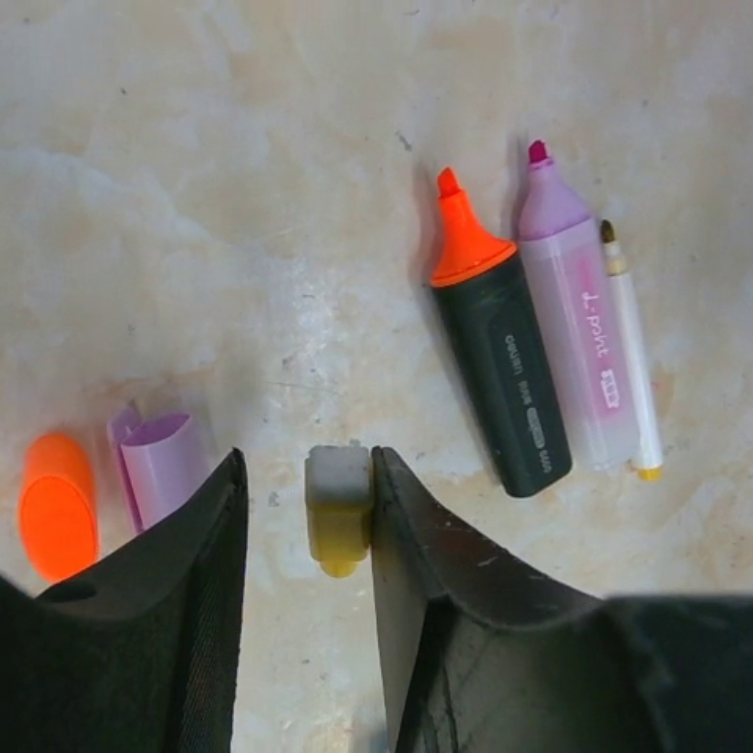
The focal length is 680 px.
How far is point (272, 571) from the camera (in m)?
0.196
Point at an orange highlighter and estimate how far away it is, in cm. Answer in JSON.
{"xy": [480, 289], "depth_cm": 18.3}
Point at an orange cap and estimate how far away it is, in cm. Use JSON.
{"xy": [55, 513], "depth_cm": 14.4}
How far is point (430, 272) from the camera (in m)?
0.194
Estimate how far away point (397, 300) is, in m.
0.193
